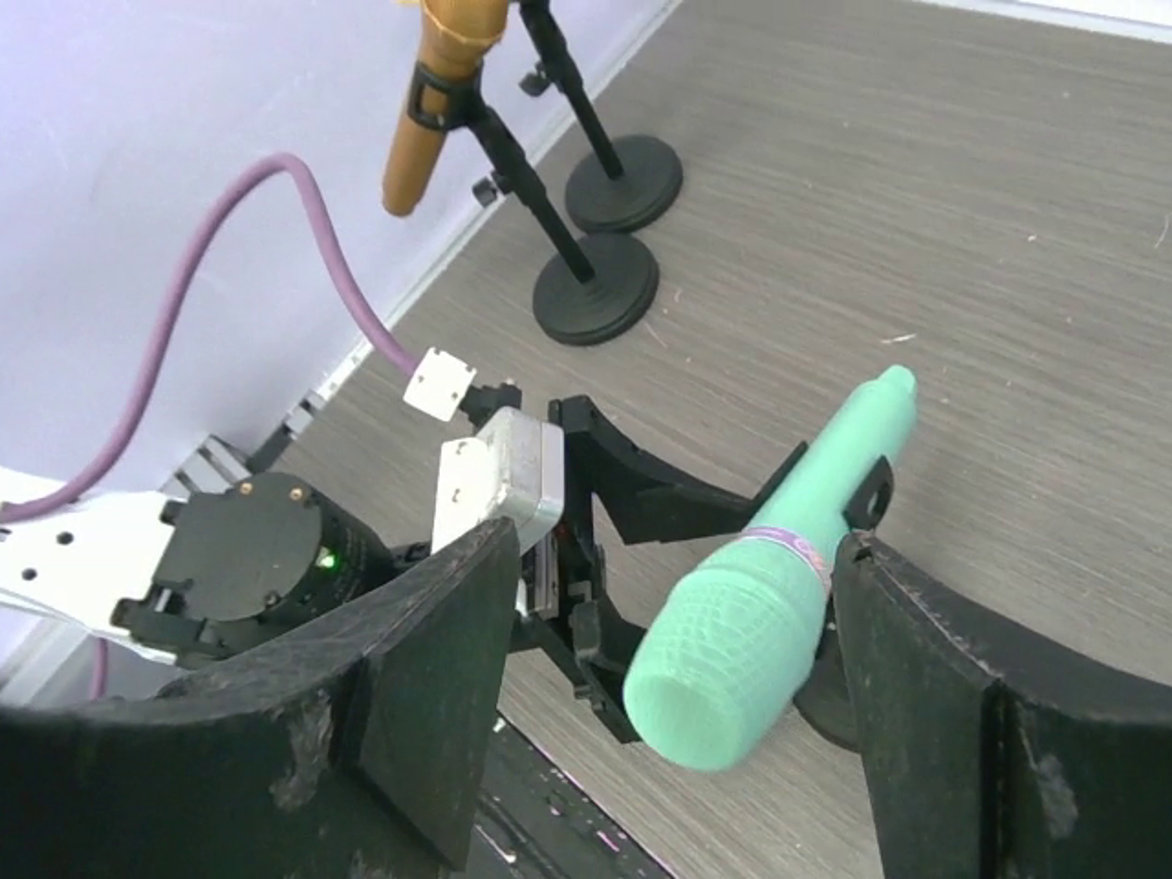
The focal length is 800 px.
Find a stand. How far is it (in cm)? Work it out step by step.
Pixel: (597, 282)
Edge pixels: (465, 81), (622, 332)
Size in the image = sqrt((622 - 465)**2 + (332 - 81)**2) = 296 px
Physical size ~ 22.0 cm
Distance from the camera = focal length * physical size / size in the image = 800 * 22.0 / 296 = 59.5 cm
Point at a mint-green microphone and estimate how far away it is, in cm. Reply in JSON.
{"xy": [727, 651], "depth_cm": 20.3}
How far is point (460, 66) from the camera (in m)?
0.470
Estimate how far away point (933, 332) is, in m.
0.561
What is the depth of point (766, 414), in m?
0.573
